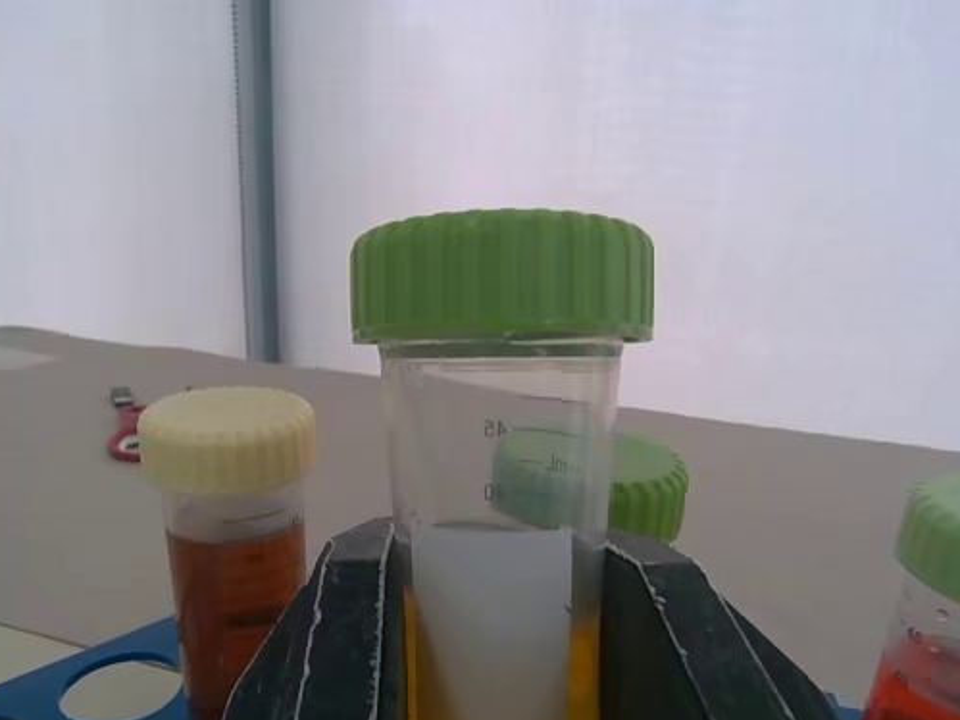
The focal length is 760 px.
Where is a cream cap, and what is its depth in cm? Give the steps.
Position in the image: (210, 441)
Edge pixels: (139, 440), (314, 440)
Apparent span = 314 - 139 = 175 px
Real span ~ 3.2 cm
Depth = focal length * real span / apparent span = 760 * 3.2 / 175 = 13.9 cm
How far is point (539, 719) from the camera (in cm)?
8.3
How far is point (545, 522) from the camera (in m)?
0.078
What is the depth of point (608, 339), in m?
0.076
